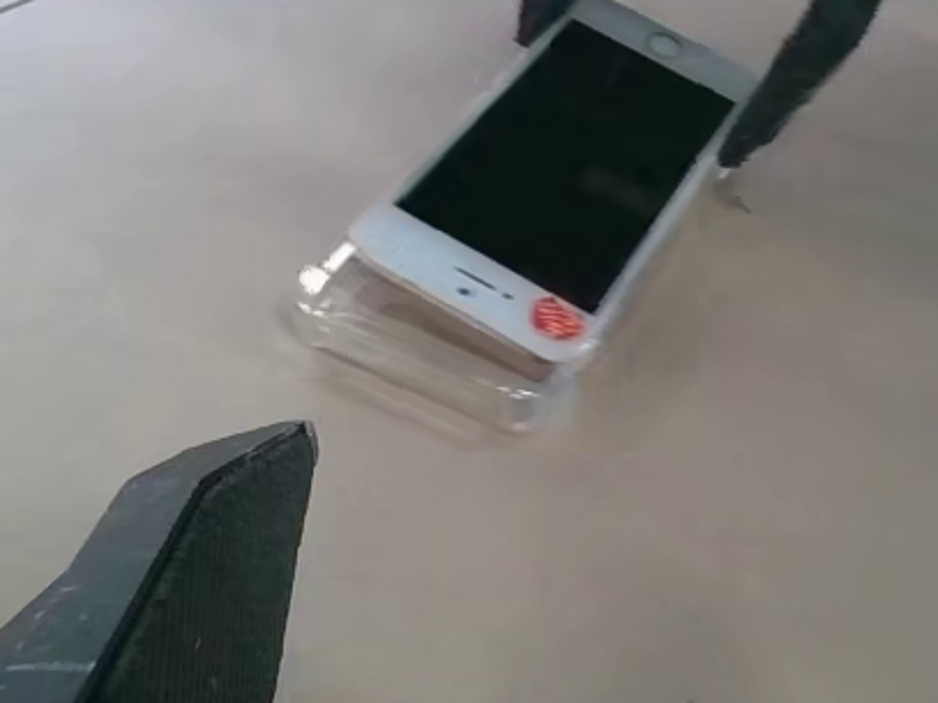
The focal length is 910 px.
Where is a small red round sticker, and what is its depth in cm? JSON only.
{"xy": [558, 321], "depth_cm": 18.2}
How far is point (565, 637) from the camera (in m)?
0.142
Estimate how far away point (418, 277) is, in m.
0.181
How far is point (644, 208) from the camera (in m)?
0.206
